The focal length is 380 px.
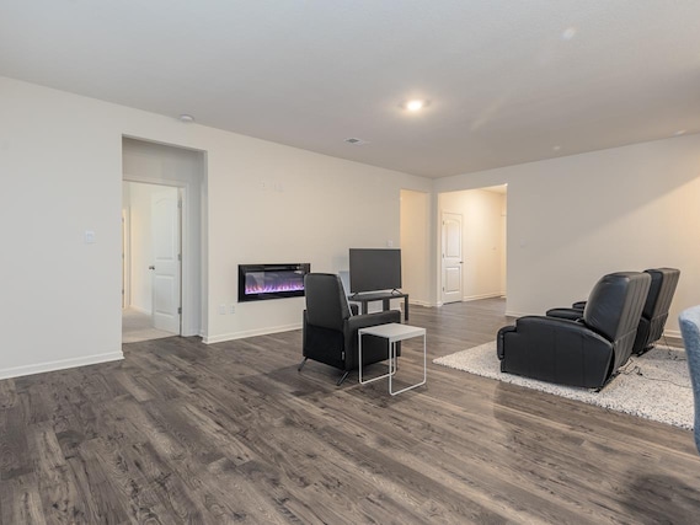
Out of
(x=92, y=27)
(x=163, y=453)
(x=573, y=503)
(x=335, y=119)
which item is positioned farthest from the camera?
(x=335, y=119)

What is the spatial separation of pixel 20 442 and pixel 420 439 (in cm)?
246

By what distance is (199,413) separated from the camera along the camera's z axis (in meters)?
2.72

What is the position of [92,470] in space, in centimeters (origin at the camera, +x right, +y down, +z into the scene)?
(-138, 112, 201)

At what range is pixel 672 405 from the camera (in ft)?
9.49

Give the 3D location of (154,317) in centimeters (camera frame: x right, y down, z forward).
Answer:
(-302, 85, 578)

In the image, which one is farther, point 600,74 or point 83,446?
point 600,74

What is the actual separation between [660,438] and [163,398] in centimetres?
348

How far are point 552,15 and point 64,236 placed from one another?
457 cm

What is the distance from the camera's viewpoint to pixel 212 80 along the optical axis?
344cm

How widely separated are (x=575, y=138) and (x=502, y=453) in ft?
15.1

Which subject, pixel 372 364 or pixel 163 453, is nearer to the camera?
pixel 163 453

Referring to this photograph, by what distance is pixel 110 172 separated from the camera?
13.2ft

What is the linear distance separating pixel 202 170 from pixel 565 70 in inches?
167

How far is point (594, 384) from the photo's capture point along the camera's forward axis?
3124 mm

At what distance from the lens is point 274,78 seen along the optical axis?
11.1 ft

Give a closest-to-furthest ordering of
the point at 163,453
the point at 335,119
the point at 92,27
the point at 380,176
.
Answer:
the point at 163,453 → the point at 92,27 → the point at 335,119 → the point at 380,176

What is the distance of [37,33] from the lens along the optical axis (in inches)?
107

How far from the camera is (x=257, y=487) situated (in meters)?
1.87

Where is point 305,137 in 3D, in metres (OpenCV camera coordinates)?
(-0.61, -1.70, 5.12)

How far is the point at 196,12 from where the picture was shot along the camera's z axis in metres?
2.46

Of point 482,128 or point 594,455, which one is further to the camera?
point 482,128

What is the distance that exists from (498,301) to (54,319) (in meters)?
8.37
